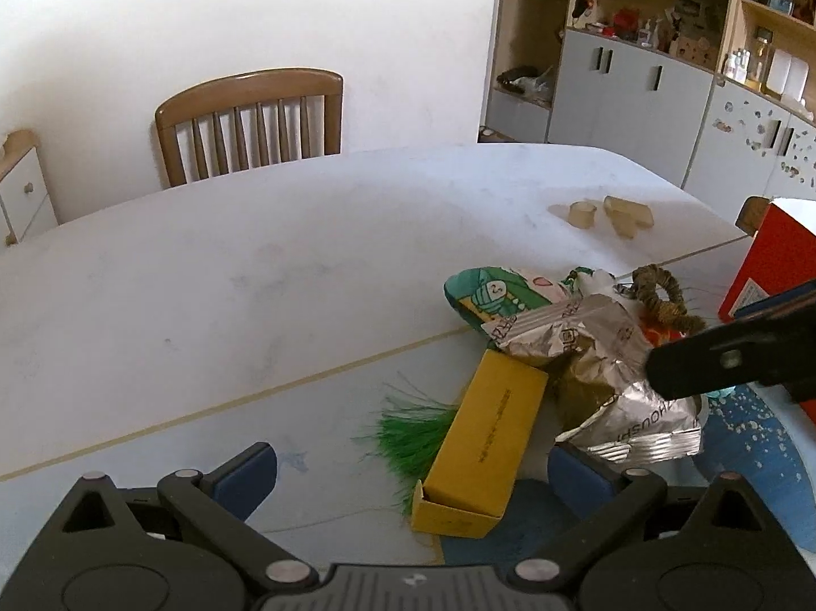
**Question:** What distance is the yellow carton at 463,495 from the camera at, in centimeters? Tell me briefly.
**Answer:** In this image, the depth of the yellow carton at 463,495 is roughly 13.8 cm.

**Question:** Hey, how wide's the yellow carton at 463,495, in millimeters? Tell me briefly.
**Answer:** To grasp the yellow carton at 463,495, the gripper must open about 29 mm.

